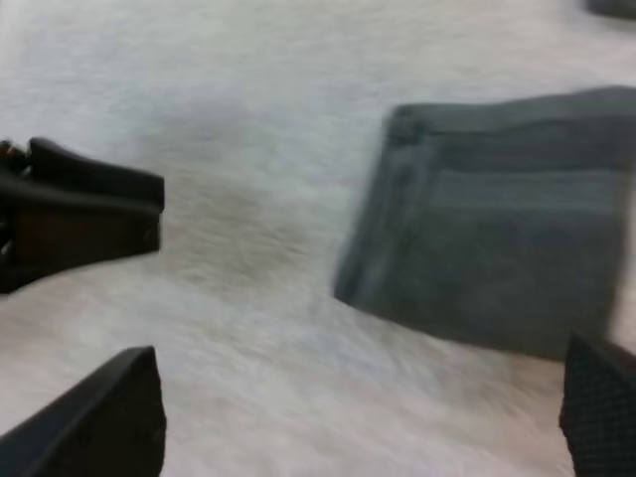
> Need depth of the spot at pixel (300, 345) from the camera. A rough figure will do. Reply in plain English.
Measured from the camera, the spot at pixel (300, 345) is 40 cm away.
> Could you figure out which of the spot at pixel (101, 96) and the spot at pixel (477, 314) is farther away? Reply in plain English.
Of the spot at pixel (101, 96) and the spot at pixel (477, 314), the one with the larger depth is the spot at pixel (101, 96).
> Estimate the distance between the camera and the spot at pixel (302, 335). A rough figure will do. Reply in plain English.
The spot at pixel (302, 335) is at a depth of 40 cm.
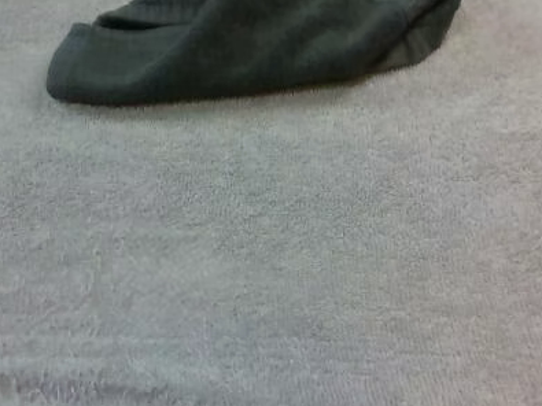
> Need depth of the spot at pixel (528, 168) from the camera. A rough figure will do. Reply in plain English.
Measured from the camera, the spot at pixel (528, 168) is 44 cm away.
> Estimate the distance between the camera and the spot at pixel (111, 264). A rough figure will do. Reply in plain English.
The spot at pixel (111, 264) is at a depth of 41 cm.
